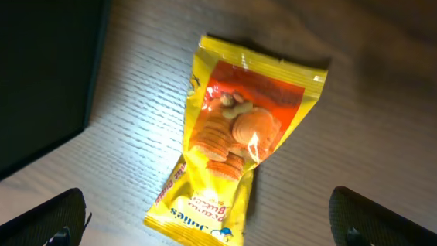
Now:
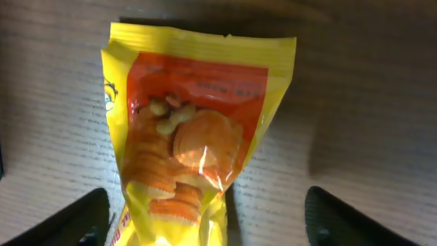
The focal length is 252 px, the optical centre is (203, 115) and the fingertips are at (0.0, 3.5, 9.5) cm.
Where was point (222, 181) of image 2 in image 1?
[259, 156]
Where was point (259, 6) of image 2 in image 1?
[306, 44]
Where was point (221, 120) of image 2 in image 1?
[268, 116]
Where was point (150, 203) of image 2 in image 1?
[207, 162]
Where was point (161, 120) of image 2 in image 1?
[227, 108]
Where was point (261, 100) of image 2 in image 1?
[296, 109]
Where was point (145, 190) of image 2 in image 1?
[206, 153]
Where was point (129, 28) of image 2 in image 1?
[215, 42]
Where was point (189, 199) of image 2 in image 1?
[235, 164]
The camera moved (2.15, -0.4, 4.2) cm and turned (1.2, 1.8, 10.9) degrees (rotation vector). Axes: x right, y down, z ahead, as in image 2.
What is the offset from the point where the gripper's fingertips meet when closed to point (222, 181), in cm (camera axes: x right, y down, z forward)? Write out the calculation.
In image 1: (259, 156)
Lens distortion: small
Corrected for the turn = (259, 156) rotated by (-1.2, -1.8, -10.9) degrees = (258, 151)
Disparity in x = 258 - 222 = 36 px
Pixels from centre = 258 - 203 = 55 px
Depth = (focal length * move right - pixels from centre * move ahead) / disparity = (252 * 2.15 - 55 * 4.2) / 36 = (541.8 - 231) / 36 = 310.8 / 36 = 8.6 cm
Right of the camera = (x - centre x) * depth / focal length = (222 - 203) * 8.6 / 252 = 0.6 cm
Down from the camera = (y - centre y) * depth / focal length = (181 - 115) * 8.6 / 252 = 2.3 cm
From the fingertips = (right, down, depth) - fingertips = (0.6, 2.3, 8.6) - (0.0, 3.5, 9.5) = (0.6, -1.2, -0.9) cm
Between the fingers? maybe
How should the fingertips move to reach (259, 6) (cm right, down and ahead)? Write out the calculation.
In image 1: (306, 44)
Lens distortion: small
Corrected for the turn = (306, 44) rotated by (-1.2, -1.8, -10.9) degrees = (282, 33)
Disparity in y = 33 - 6 = 27 px
Pixels from centre = 33 - 115 = -82 px
Depth = (focal length * move down - pixels from centre * move ahead) / disparity = (252 * (-0.4) - (-82) * 4.2) / 27 = (-100.8 - (-344.4)) / 27 = 243.6 / 27 = 9.0 cm
Right of the camera = (x - centre x) * depth / focal length = (259 - 203) * 9.0 / 252 = 2.0 cm
Down from the camera = (y - centre y) * depth / focal length = (6 - 115) * 9.0 / 252 = -3.9 cm
From the fingertips = (right, down, depth) - fingertips = (2.0, -3.9, 9.0) - (0.0, 3.5, 9.5) = (2.0, -7.4, -0.5) cm
Between the fingers? no
